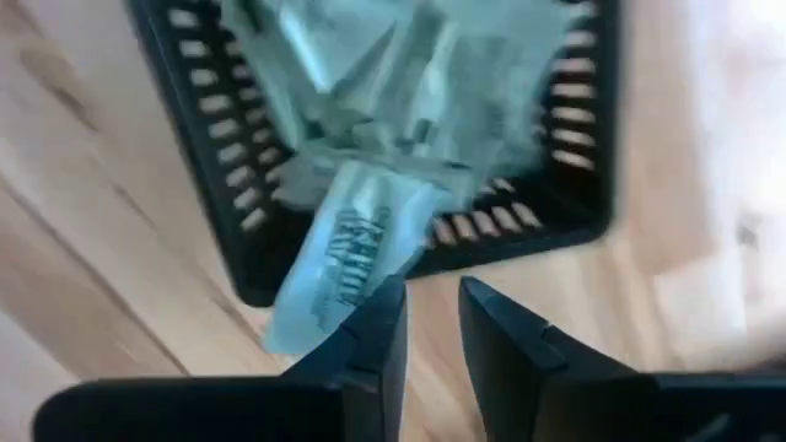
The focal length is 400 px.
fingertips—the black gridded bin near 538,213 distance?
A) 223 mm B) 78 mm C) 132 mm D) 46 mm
D) 46 mm
